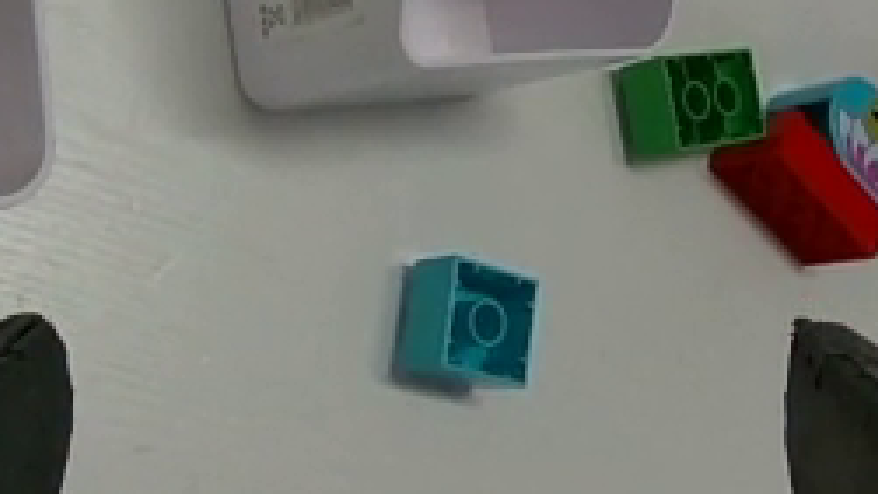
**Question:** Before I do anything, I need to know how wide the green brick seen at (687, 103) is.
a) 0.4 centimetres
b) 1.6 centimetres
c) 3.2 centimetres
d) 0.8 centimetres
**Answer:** c

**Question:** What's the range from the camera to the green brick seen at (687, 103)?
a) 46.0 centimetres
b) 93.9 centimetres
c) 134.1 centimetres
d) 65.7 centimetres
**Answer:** a

